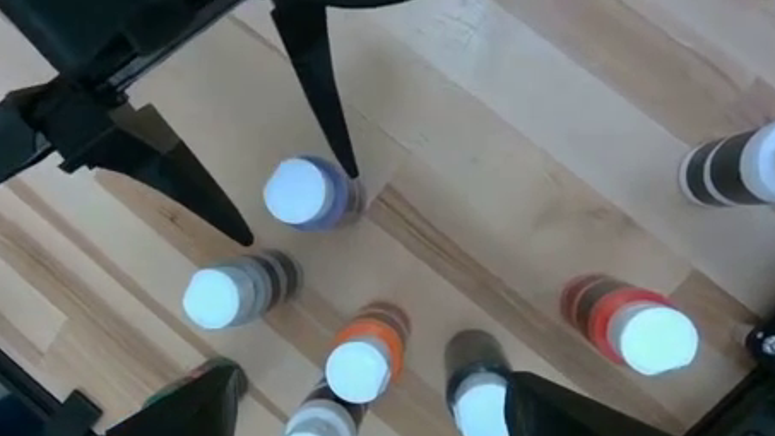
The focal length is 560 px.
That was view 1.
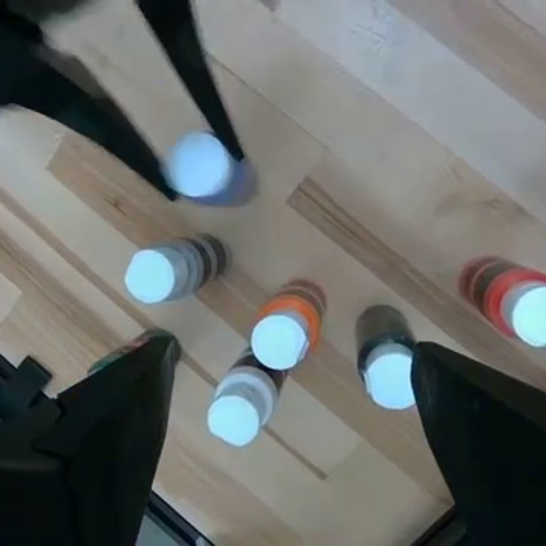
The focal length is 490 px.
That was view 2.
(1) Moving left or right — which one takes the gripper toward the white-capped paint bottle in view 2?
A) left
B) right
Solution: A
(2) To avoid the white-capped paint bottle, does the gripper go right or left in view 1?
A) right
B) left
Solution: A
